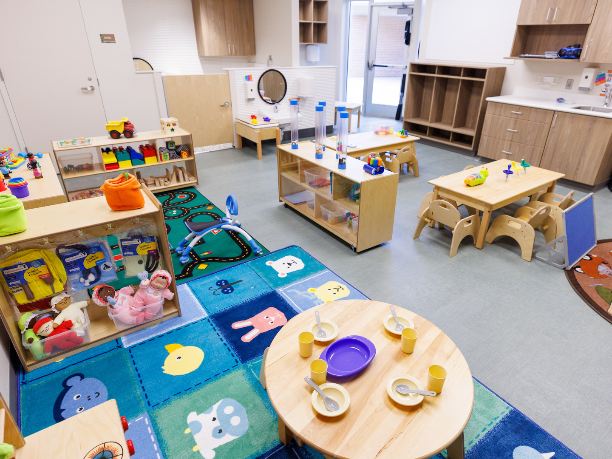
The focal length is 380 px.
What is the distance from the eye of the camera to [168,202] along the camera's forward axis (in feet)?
14.4

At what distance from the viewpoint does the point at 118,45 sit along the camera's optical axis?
533 cm

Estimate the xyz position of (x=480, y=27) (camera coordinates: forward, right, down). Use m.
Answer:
(5.72, 2.65, -3.07)

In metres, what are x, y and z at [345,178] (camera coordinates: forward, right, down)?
(3.29, 0.35, -0.45)

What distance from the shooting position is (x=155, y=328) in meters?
2.48

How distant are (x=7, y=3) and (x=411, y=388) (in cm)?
614

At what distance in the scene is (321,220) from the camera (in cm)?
371

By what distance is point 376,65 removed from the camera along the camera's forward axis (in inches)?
329

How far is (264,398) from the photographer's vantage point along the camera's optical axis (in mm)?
1982

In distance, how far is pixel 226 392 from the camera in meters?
2.02

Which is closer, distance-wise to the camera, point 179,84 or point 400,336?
point 400,336

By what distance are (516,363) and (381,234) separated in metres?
1.47

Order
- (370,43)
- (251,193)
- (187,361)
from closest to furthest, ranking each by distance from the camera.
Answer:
(187,361) < (251,193) < (370,43)

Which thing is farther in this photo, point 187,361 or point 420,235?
point 420,235

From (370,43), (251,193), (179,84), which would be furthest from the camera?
(370,43)

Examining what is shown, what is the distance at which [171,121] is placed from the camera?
460 centimetres

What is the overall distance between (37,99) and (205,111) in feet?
7.35

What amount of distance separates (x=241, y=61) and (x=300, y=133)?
104 inches

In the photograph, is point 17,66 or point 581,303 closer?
point 581,303

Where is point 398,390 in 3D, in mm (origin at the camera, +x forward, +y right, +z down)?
(1406, 343, 601)

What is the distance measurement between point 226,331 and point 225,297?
36 cm

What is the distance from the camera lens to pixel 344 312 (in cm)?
185

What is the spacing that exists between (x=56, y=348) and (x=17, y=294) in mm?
391
